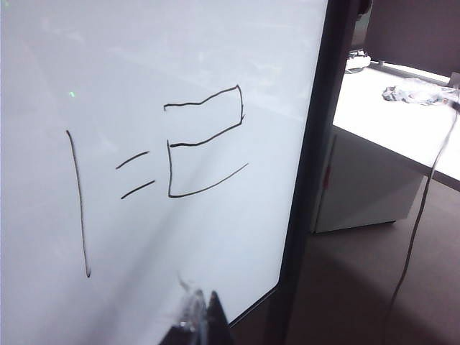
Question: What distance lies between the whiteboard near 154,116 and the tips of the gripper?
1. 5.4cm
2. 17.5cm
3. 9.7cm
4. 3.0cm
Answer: 2

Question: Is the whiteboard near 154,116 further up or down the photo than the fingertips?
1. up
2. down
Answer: 1

